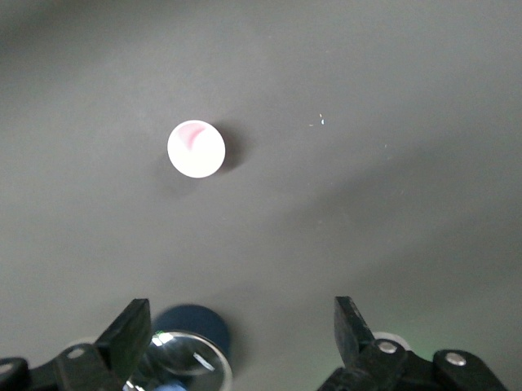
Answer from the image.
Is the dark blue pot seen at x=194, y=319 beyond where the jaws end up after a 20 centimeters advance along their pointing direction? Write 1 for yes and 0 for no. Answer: 1
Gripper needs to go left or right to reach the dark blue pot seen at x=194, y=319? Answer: left
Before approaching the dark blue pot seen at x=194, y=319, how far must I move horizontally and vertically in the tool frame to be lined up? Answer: left: 10.7 centimeters, down: 17.4 centimeters
